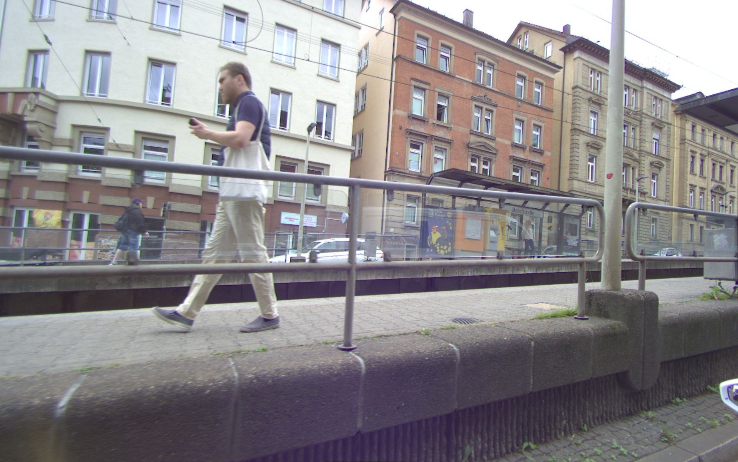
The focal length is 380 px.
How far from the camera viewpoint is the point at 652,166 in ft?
121

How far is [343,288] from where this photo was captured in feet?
36.5

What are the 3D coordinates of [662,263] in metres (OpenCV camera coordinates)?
(13.60, 1.33, 17.71)

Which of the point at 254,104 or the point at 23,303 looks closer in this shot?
the point at 254,104

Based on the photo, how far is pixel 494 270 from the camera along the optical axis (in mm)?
13014

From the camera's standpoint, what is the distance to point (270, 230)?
236cm

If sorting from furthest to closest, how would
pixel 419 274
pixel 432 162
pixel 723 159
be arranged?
pixel 723 159 > pixel 432 162 > pixel 419 274

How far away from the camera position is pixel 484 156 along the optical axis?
2739 centimetres

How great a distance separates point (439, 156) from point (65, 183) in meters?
20.6

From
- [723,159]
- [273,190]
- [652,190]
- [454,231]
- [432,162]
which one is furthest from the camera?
[723,159]

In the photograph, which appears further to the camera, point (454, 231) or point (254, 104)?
point (454, 231)

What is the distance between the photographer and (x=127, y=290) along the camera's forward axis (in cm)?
873

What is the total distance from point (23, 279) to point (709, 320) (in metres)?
10.6

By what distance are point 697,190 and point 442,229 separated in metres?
42.7

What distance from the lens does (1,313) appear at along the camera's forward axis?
7.71 m

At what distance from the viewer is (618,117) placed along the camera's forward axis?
125 inches

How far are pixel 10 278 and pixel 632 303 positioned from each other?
1001cm

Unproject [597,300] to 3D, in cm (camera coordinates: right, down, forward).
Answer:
(178, 50, 299)

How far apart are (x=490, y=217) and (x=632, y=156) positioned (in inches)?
1155

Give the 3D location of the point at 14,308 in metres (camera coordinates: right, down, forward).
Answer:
(-7.41, 1.49, 7.85)

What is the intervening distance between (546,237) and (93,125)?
32.3 m

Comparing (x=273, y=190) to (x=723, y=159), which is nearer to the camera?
(x=273, y=190)

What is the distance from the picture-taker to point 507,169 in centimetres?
2810
